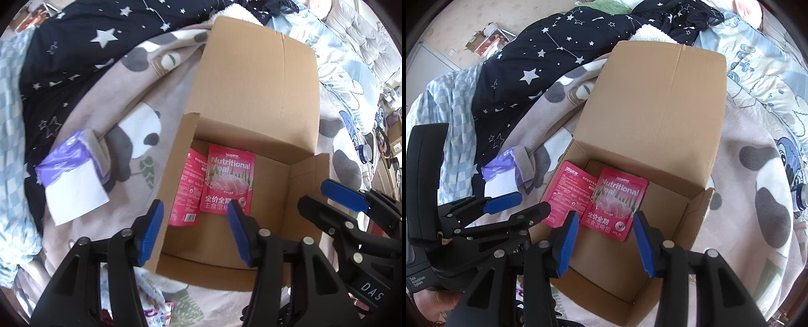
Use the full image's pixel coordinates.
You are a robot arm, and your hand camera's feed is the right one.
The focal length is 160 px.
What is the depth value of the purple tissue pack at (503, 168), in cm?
Depth: 32.2cm.
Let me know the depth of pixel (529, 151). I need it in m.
I'd estimate 0.364m.
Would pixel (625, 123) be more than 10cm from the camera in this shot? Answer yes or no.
yes
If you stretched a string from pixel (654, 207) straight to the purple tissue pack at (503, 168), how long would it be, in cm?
I get 35.4cm.
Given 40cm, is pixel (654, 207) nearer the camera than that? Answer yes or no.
yes
